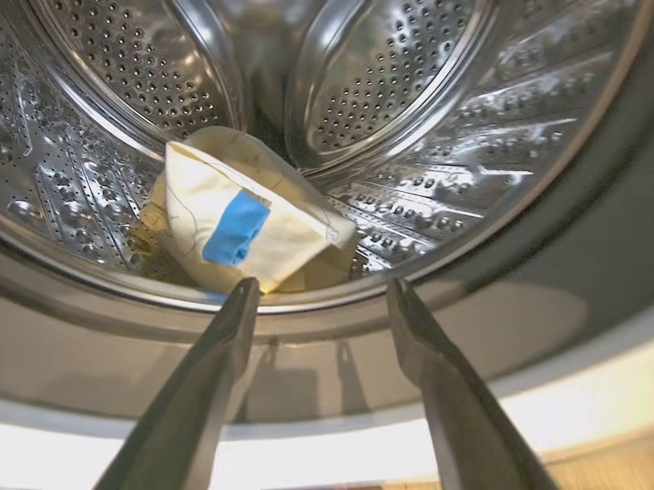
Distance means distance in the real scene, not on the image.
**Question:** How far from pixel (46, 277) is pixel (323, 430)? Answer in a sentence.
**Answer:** I get 0.172 m.

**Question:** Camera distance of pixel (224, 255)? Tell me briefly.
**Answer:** Approximately 0.272 m.

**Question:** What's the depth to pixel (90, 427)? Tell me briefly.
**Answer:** Around 0.155 m.

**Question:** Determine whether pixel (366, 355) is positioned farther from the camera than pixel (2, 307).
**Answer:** yes

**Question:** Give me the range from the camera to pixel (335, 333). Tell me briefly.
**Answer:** Roughly 0.224 m from the viewpoint.

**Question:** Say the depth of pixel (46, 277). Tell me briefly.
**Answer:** Maybe 0.177 m.

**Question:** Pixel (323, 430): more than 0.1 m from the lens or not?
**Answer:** yes

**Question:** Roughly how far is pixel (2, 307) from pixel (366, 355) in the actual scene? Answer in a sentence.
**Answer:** It's about 0.188 m.

